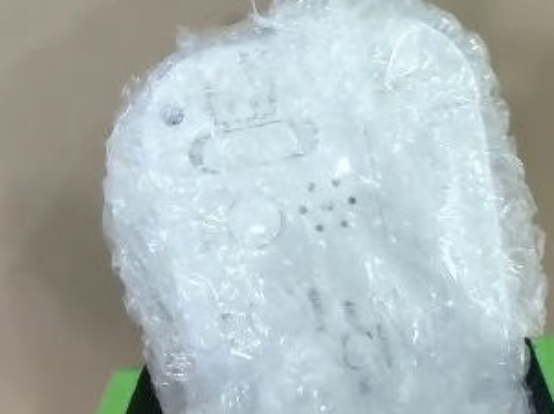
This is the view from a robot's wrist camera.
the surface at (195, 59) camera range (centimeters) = 11.9
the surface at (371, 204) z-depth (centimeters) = 12.1
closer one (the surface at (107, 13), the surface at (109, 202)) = surface at (109, 202)
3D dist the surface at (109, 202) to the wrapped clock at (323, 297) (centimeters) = 4.6
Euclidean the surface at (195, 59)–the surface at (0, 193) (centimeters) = 10.0
